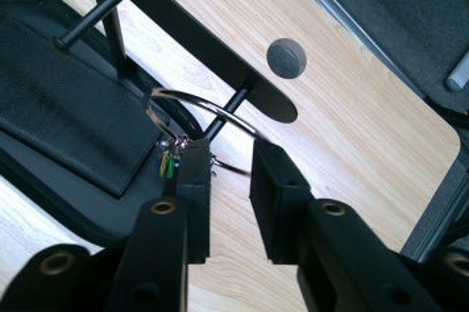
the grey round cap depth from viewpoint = 337 millimeters
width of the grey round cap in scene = 50 millimeters
